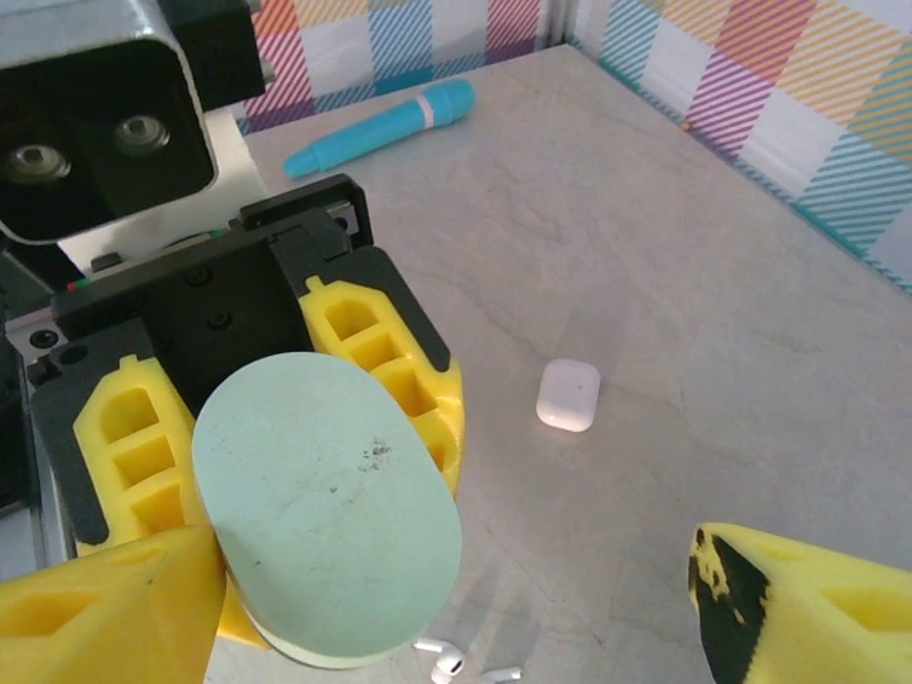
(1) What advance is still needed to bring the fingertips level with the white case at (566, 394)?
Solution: 0.301 m
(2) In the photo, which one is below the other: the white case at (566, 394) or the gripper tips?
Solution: the gripper tips
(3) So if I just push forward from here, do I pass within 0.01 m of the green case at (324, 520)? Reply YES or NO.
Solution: NO
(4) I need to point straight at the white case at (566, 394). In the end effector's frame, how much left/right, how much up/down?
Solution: 0.087 m right, then 0.151 m down
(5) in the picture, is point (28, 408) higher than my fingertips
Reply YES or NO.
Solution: YES
